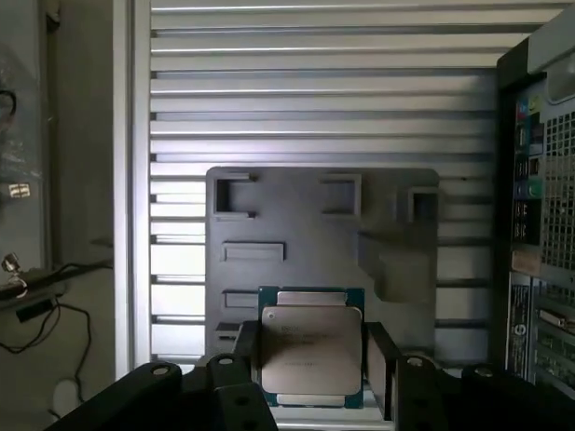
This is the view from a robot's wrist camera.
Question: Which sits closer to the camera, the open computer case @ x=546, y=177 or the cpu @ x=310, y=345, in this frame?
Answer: The cpu.

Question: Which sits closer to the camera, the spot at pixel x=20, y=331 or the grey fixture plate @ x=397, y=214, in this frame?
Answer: The grey fixture plate @ x=397, y=214.

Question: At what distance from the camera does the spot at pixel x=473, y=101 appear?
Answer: About 33.4 centimeters.

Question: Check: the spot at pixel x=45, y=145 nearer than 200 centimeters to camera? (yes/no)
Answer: Yes.

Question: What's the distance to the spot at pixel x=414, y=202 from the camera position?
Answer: About 31.5 centimeters.

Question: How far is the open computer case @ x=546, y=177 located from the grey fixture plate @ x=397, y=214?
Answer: About 11.5 centimeters.

